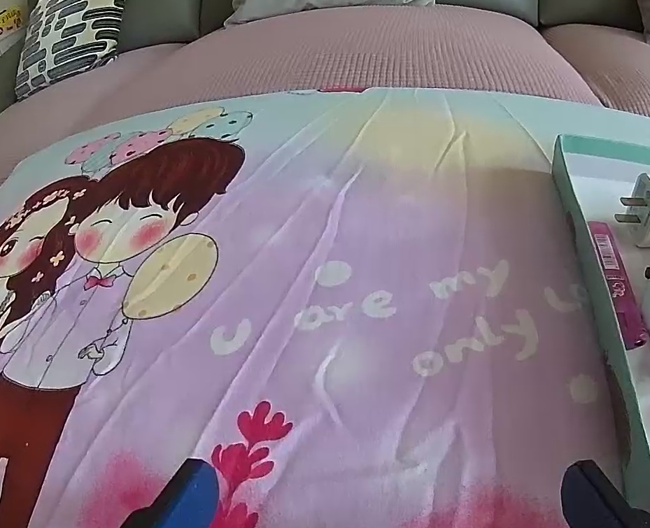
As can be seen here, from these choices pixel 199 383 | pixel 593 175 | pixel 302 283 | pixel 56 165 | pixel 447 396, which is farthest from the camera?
pixel 56 165

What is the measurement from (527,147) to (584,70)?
0.403m

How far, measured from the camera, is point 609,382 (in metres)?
0.147

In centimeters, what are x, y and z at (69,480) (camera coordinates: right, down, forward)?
(-12.4, 9.2, 15.7)

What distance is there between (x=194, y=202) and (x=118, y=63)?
0.820m

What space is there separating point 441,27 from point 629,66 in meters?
0.283

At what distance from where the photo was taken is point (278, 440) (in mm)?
159

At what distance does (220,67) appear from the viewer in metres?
0.557

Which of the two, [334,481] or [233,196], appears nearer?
[334,481]

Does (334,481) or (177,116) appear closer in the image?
(334,481)

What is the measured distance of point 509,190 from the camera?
0.813 ft

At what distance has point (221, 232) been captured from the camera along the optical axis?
26.0 centimetres

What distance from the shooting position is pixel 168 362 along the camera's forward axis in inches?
7.74

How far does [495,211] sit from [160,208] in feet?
0.724

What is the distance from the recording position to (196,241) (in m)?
0.258

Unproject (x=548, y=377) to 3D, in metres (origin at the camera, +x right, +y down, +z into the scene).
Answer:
(0.093, 0.046, 0.158)

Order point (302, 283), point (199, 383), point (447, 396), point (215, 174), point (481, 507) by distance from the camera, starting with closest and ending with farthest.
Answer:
point (481, 507), point (447, 396), point (199, 383), point (302, 283), point (215, 174)

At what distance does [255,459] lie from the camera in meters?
0.154

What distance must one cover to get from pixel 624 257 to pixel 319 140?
225mm

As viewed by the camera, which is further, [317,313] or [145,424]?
[317,313]

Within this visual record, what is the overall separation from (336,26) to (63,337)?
592 mm

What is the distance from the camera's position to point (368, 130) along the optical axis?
12.62 inches

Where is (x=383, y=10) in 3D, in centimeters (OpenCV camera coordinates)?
(8.3, -46.1, 67.0)
